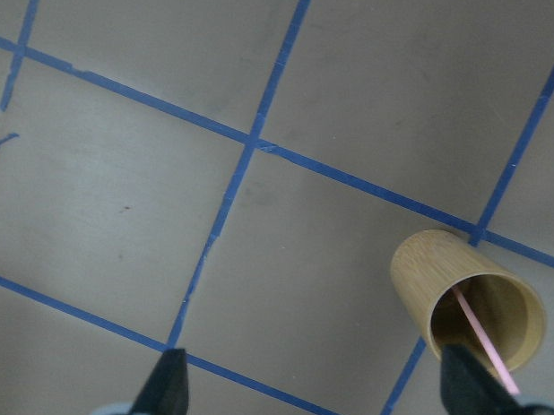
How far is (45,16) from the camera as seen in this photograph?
1.303 ft

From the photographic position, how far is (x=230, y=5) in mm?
382

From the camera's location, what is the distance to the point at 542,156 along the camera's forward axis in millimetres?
380

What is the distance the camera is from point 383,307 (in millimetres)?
416

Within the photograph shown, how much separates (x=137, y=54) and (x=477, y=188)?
0.345 meters

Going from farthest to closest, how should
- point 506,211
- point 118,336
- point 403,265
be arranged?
1. point 118,336
2. point 506,211
3. point 403,265

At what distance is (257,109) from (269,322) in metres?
0.213

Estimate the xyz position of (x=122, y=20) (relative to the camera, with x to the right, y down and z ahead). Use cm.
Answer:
(-14.5, -17.6, 39.2)

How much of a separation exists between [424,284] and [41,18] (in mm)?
420

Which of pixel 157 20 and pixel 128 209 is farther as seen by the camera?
pixel 128 209

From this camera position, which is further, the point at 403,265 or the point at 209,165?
the point at 209,165

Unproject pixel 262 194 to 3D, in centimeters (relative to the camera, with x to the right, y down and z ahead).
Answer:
(-1.4, -1.3, 40.8)

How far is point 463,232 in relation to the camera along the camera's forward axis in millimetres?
397

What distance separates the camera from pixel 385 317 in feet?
1.370

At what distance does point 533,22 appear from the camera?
0.364m

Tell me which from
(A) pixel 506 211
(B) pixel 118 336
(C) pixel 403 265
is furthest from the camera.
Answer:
(B) pixel 118 336

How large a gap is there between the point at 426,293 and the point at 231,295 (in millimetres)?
201

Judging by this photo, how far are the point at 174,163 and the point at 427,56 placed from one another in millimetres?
257

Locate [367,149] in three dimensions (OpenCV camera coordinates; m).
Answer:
(0.085, -0.055, 0.393)

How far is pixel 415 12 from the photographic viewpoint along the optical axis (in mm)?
370

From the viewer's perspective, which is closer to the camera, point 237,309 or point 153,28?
point 153,28

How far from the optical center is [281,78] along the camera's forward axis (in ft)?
1.275
